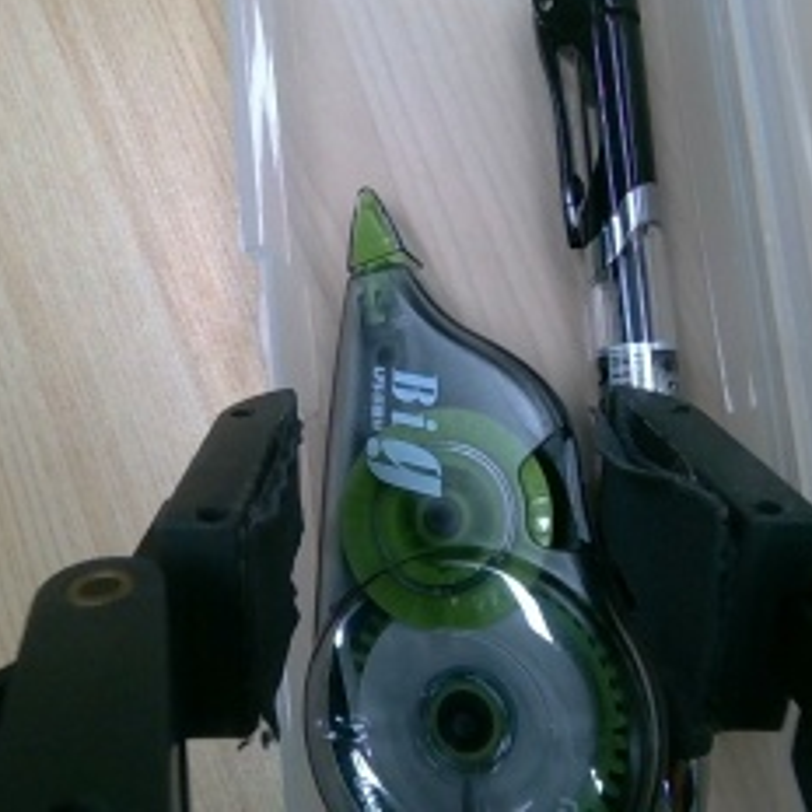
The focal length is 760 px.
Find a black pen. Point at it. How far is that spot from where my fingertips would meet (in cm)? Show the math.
Where the fingertips would meet: pixel (447, 435), depth ≈ 11.2 cm
Black pen: pixel (586, 15), depth ≈ 11.8 cm
Forward = object depth - fingertip depth = 11.8 - 11.2 = 0.6 cm
Right of the fingertips ≈ 2.2 cm
Down from the fingertips ≈ -6.5 cm
Total distance = √(forward² + right² + down²) = √(0.6² + 2.2² + (-6.5)²) = 6.9 cm
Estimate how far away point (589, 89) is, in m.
0.118
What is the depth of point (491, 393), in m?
0.090
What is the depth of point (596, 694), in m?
0.084
